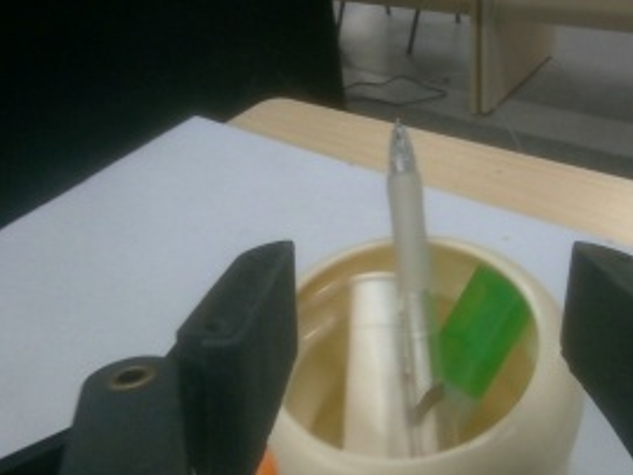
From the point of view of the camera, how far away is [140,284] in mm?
344

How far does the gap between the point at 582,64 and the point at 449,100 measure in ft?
1.868

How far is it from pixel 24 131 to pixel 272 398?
29.59 inches

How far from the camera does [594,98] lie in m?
1.711

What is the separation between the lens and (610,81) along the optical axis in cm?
177.3

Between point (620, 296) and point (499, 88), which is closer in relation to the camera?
point (620, 296)

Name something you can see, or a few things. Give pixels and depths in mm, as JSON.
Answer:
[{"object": "green eraser-like block", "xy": [480, 339], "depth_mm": 164}, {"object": "translucent pen", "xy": [412, 254], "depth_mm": 163}]

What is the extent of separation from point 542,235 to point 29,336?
0.316 meters

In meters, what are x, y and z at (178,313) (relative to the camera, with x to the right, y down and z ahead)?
(-0.080, 0.045, 0.316)

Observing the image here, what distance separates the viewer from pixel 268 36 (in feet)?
3.376

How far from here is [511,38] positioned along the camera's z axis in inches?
67.63

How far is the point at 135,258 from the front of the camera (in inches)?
14.38

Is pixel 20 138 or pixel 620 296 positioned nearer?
pixel 620 296

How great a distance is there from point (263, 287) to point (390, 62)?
7.546 ft

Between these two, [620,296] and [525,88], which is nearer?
[620,296]

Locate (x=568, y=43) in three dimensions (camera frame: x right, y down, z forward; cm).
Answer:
(106.9, -82.7, 206.4)

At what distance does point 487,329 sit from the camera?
0.535 ft

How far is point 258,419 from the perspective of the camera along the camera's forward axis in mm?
78
